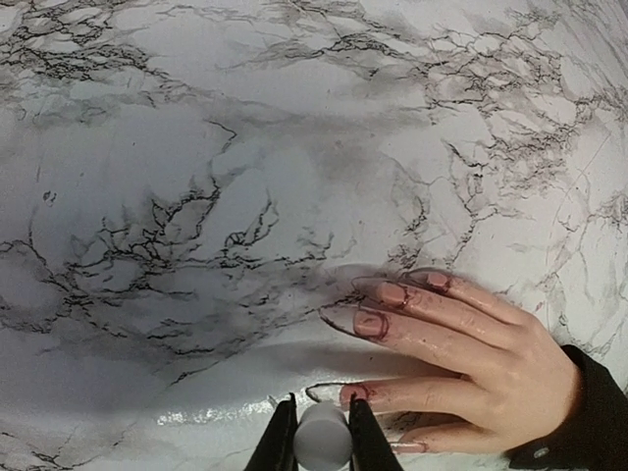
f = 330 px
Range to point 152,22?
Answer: 0.132 m.
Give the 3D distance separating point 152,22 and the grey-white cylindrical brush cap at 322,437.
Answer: 0.194 m.
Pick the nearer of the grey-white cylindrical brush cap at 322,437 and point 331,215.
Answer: The grey-white cylindrical brush cap at 322,437.
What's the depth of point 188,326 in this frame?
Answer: 0.132 m.
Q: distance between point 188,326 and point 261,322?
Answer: 0.032 m.
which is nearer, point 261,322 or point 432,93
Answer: Point 261,322.
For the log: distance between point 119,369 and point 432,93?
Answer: 0.217 m.
